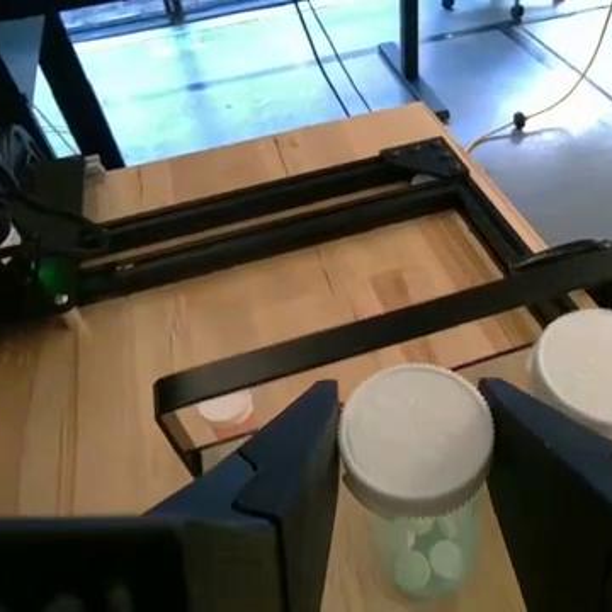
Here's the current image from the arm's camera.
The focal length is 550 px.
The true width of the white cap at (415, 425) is 25 mm.
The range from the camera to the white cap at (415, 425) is 91 mm.
